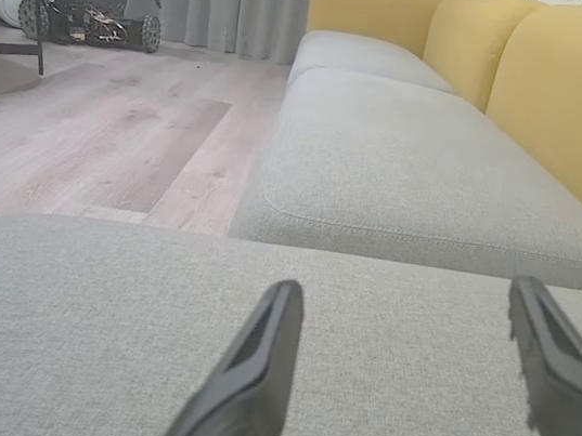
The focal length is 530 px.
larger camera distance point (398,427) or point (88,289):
point (88,289)
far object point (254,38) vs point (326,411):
point (254,38)
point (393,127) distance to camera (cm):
98
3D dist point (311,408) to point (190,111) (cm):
206
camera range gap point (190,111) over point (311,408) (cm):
195
